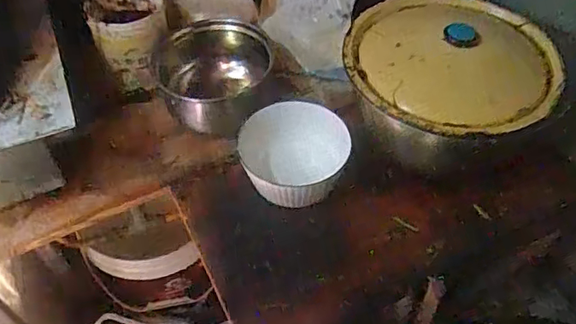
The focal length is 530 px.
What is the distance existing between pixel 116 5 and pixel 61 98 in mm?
259

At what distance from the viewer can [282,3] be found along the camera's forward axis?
0.90 metres

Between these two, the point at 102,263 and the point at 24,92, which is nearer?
the point at 24,92

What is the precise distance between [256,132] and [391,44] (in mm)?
222

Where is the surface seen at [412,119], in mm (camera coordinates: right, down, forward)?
(142, -49, 606)

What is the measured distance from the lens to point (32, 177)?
27.60 inches

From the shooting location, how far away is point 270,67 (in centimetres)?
83.1

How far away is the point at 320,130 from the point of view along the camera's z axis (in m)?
0.75

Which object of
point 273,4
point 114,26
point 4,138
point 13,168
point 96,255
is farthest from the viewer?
point 96,255

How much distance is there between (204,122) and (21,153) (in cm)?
23.7

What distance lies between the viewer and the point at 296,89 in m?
0.83

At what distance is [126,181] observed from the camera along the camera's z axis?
74.3 centimetres

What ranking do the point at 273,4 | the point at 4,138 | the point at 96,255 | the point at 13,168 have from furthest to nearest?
the point at 96,255
the point at 273,4
the point at 13,168
the point at 4,138

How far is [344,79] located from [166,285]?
573 mm

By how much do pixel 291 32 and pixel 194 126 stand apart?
0.24 m

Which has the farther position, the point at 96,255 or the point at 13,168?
the point at 96,255

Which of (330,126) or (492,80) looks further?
(330,126)

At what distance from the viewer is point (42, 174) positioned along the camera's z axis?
0.70 m

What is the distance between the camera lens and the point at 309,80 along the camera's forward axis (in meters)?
0.83

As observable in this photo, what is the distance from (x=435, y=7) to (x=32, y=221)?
0.60 m

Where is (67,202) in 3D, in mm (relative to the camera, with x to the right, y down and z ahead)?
(-300, 55, 727)

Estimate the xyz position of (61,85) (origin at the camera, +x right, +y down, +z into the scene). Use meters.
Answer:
(-0.275, -0.092, 0.654)

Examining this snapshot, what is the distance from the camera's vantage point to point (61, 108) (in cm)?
63.9
